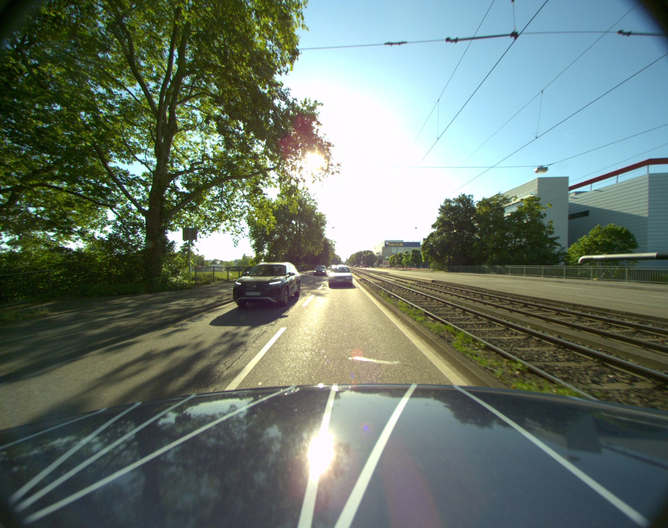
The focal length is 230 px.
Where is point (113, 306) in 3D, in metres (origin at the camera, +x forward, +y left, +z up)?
(8.68, 8.21, -1.46)

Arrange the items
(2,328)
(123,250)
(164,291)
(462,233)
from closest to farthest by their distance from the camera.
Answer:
(2,328), (164,291), (123,250), (462,233)

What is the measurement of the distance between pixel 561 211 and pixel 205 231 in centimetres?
8162

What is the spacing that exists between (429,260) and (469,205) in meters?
14.5

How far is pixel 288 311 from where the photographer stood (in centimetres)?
844

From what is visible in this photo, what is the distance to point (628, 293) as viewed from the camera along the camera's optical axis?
14.4 meters

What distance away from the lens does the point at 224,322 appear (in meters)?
6.96

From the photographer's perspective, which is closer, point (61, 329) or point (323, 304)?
point (61, 329)

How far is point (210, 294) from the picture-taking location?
12.0 m

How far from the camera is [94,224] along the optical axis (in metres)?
17.1

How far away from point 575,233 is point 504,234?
53266 millimetres

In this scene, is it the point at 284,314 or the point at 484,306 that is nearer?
the point at 284,314

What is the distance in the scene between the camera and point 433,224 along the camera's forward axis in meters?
52.8

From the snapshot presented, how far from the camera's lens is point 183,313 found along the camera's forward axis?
25.4 ft

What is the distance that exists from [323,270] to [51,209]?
25.0m

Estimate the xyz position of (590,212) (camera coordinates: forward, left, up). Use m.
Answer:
(64.40, -70.10, 14.96)

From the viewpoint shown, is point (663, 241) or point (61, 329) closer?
point (61, 329)

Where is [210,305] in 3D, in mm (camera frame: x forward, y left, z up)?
(9271, 4943, -1521)

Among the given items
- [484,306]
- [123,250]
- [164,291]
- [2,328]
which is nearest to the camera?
[2,328]

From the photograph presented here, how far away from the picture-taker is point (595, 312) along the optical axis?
27.5ft

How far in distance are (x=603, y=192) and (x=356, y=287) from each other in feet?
275

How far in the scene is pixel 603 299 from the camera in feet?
39.1

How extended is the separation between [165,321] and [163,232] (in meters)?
7.15
